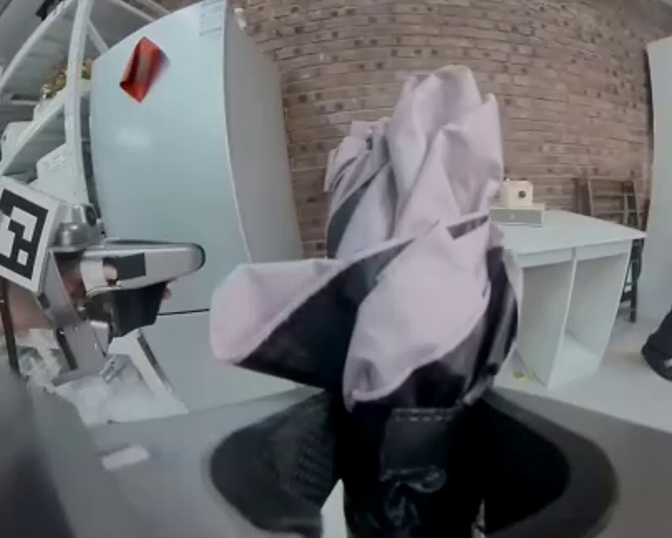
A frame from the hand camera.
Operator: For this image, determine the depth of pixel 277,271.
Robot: roughly 3.4 inches
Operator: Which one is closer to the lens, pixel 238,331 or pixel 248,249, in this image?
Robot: pixel 238,331
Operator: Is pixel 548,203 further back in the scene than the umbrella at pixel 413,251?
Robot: yes
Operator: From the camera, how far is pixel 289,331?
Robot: roughly 3.3 inches
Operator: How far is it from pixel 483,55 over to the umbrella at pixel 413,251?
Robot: roughly 56.3 inches
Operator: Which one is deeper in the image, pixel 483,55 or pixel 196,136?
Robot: pixel 483,55
